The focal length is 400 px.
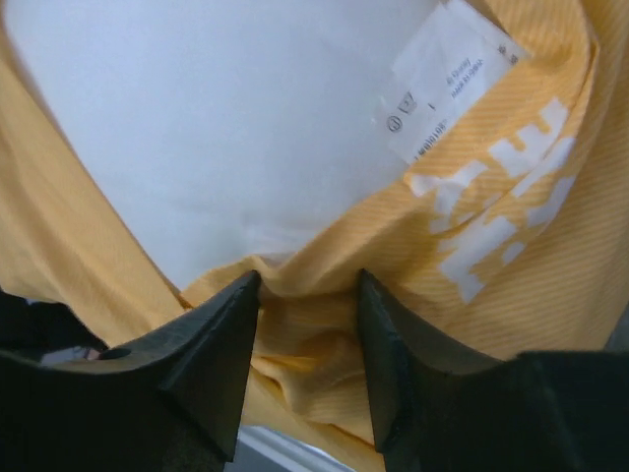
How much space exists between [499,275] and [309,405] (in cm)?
8.6

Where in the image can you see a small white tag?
(446,79)

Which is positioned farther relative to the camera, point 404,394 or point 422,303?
point 422,303

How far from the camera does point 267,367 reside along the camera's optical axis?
154 mm

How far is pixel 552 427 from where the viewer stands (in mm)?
31

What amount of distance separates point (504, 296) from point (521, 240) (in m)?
0.023

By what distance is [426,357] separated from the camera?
74 millimetres

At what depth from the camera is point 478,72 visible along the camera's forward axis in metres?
0.130

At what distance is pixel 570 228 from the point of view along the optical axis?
0.135m

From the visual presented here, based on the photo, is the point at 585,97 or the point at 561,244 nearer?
the point at 585,97

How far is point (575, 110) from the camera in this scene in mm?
116

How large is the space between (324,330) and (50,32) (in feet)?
0.587

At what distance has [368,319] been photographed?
124mm

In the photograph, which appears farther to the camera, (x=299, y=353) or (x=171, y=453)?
(x=299, y=353)

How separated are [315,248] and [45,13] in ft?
0.530

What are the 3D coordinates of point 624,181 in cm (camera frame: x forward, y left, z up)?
(12.9, -10.3, 1.8)

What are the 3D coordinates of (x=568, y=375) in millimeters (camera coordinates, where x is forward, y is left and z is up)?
(32, -21, -11)

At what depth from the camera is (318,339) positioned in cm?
16.0
